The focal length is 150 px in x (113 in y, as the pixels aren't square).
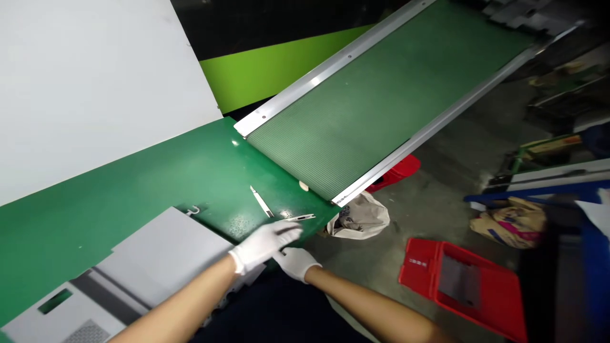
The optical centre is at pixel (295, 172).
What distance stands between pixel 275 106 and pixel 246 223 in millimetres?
531

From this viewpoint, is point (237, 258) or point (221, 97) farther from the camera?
point (221, 97)

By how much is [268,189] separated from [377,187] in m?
1.115

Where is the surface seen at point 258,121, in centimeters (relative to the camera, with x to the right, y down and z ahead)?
(-12.8, -23.4, 52.4)

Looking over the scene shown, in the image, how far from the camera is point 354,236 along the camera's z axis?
0.706 meters

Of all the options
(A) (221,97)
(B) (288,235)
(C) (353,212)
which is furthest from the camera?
(C) (353,212)

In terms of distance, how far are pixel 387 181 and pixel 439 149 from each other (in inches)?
53.71

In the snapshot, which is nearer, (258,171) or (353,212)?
(258,171)

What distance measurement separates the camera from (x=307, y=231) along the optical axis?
0.522 m

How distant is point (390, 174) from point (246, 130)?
3.552 feet

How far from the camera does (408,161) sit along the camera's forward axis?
3.736 feet

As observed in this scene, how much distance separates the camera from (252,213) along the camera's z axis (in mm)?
515

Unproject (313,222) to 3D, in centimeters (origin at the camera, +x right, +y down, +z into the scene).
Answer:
(6.1, 23.4, 53.6)

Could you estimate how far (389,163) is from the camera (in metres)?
0.483

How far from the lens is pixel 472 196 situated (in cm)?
187.4

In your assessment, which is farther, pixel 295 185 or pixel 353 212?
pixel 353 212

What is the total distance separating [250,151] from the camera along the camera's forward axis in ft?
2.071

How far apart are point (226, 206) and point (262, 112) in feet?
1.457

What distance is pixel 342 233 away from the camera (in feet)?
2.269

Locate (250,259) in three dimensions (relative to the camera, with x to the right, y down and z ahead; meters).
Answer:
(-0.075, 0.192, 0.251)

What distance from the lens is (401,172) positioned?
109.2cm

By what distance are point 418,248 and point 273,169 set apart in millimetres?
1596

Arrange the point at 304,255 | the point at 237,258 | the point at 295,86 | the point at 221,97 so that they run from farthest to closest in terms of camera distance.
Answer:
the point at 221,97 → the point at 295,86 → the point at 304,255 → the point at 237,258
